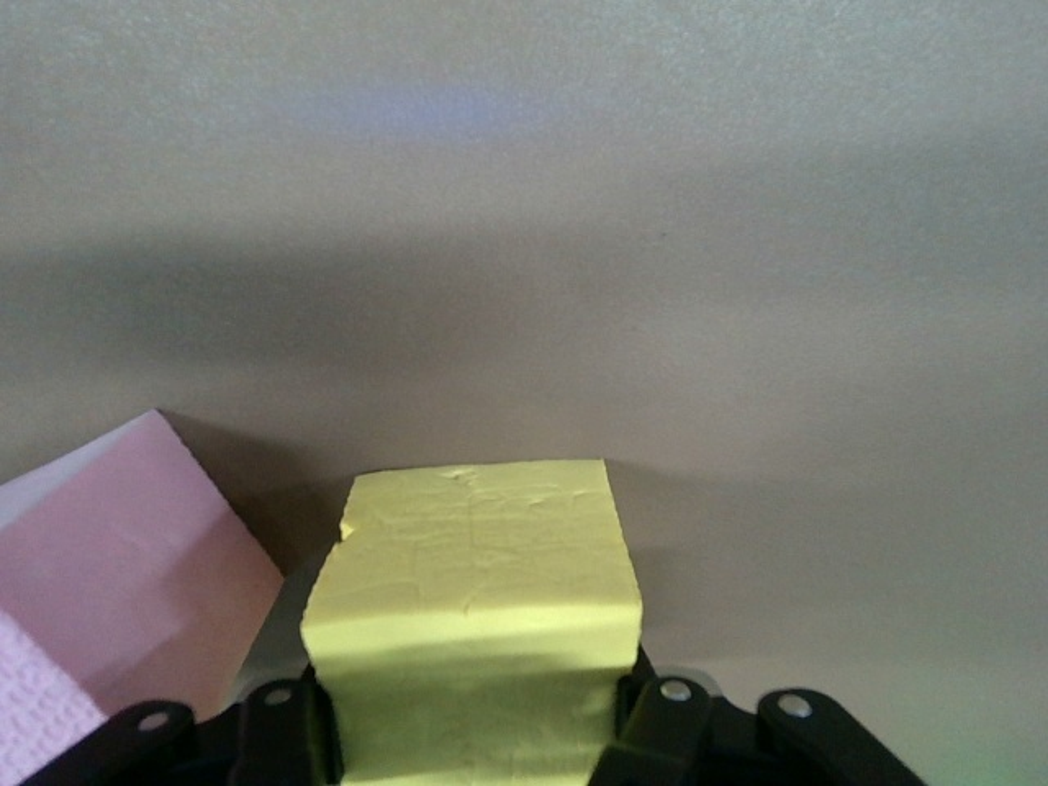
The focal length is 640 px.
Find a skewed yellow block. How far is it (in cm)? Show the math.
Pixel: (470, 623)
Opposite edges: (303, 623), (639, 623)
Size in pixels = 639 - 303 = 336 px
Actual size ≈ 5.8 cm
Depth = focal length * actual size / size in pixels = 640 * 5.8 / 336 = 11.0 cm
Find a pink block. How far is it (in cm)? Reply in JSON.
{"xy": [136, 580], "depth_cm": 13.2}
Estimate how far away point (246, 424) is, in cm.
16.1
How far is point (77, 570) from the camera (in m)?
0.12
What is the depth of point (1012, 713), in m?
0.20
